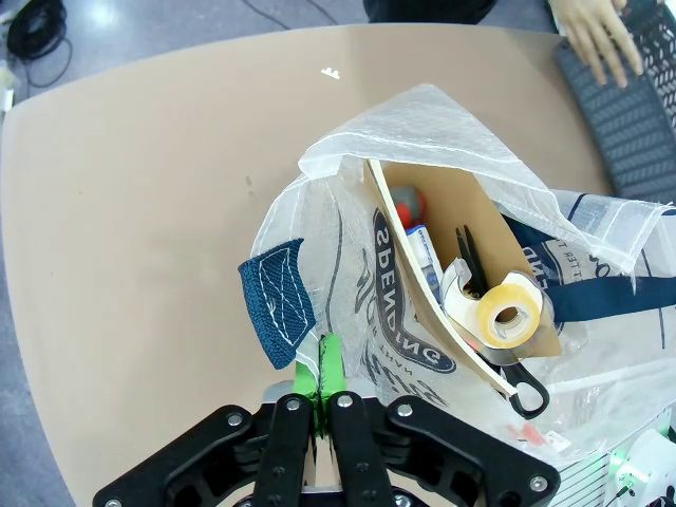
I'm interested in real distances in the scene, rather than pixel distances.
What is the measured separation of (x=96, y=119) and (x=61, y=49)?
144.4 cm

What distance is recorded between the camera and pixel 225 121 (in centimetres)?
36.8

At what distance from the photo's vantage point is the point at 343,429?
0.305 ft

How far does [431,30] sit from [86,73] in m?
1.45

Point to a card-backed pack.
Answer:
[425, 257]

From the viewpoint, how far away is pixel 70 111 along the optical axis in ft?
1.12

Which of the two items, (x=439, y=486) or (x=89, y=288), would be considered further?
(x=89, y=288)

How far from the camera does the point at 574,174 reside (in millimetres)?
417

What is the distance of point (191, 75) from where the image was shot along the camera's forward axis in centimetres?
36.3

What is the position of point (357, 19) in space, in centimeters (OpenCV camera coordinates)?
(7.8, -93.3, 129.6)

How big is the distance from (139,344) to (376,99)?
0.36 meters

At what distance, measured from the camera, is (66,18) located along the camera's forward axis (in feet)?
3.81

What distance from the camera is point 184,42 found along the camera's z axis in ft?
3.99

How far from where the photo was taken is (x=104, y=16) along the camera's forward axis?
1.19 metres

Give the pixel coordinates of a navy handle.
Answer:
(277, 301)

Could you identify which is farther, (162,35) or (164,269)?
(162,35)

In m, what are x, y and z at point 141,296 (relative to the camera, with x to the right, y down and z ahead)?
(-0.200, 0.038, 0.354)

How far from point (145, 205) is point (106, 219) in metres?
0.05

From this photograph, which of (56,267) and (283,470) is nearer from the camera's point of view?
(283,470)
